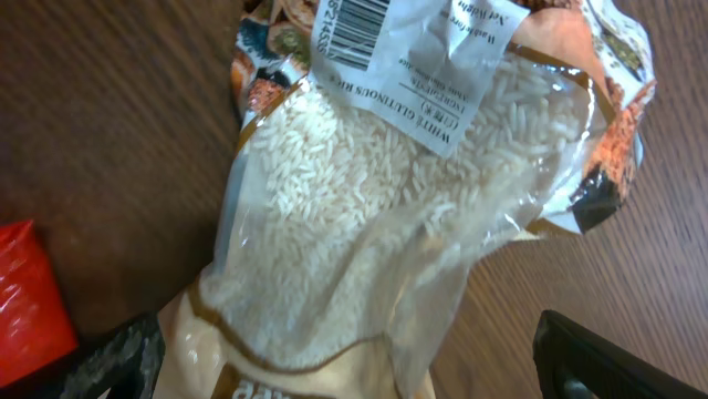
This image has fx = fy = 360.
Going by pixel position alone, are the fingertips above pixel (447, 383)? Yes.
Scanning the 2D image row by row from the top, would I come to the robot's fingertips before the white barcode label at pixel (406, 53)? No.
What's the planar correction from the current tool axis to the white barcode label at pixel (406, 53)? 0.6 in to the right and 2.6 in up.
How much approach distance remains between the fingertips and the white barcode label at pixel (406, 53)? 1.0 in.
